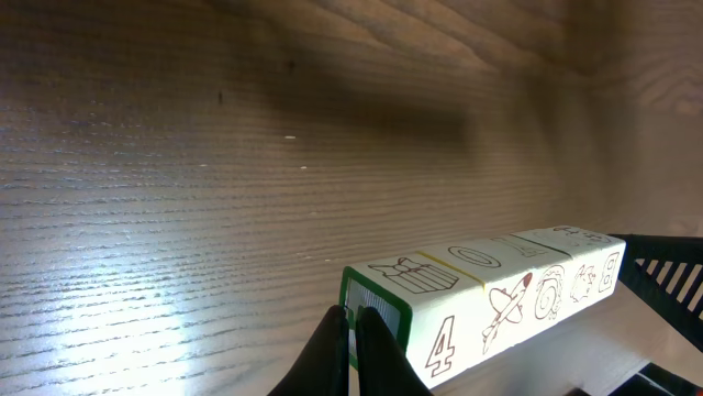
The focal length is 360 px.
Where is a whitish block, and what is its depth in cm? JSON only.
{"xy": [465, 296], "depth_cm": 10.6}
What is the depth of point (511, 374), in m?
0.38
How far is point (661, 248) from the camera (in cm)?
16.6
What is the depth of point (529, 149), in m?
0.30
